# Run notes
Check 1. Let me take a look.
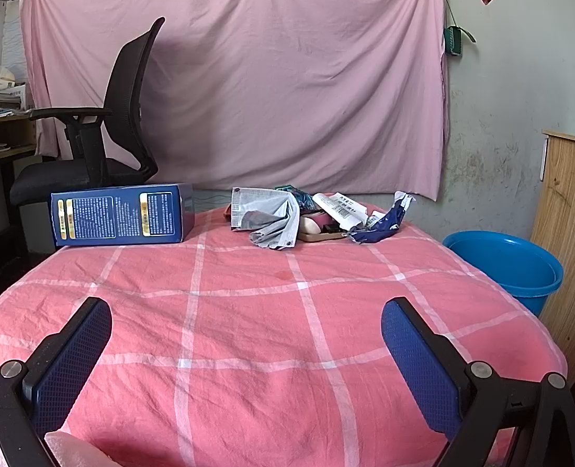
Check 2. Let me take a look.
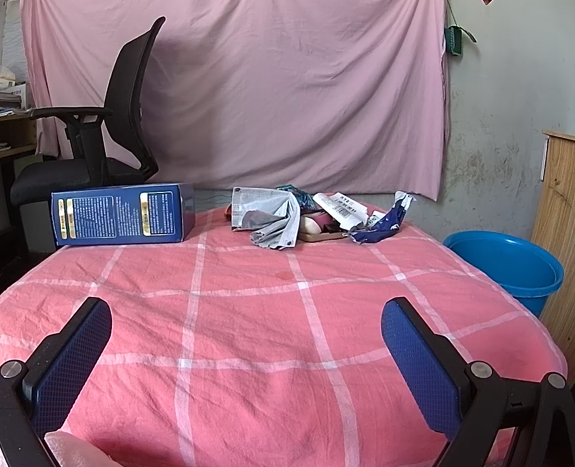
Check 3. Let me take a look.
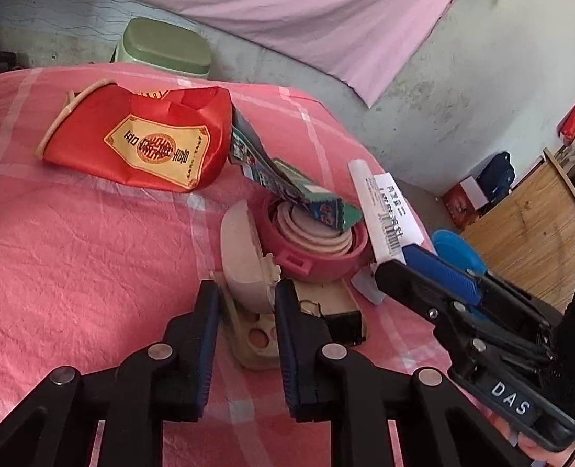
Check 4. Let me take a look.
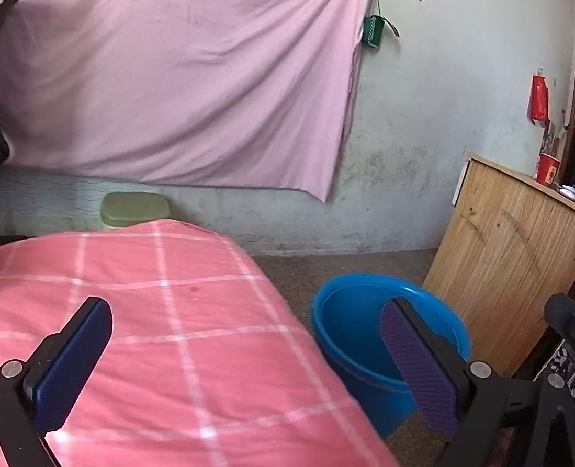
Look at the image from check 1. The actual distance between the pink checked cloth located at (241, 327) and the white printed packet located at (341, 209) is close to 25.6 cm.
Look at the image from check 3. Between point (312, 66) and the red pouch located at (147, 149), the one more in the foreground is the red pouch located at (147, 149).
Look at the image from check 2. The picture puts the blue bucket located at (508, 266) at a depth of 60.2 cm.
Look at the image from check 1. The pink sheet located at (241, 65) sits 114.2 cm from the camera.
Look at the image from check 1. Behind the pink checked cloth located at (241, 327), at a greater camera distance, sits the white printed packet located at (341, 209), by 19.9 cm.
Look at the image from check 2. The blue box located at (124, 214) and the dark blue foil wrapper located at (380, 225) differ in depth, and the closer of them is the blue box.
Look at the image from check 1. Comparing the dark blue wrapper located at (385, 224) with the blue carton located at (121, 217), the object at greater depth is the dark blue wrapper.
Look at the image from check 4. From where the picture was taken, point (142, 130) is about 98.4 cm away.
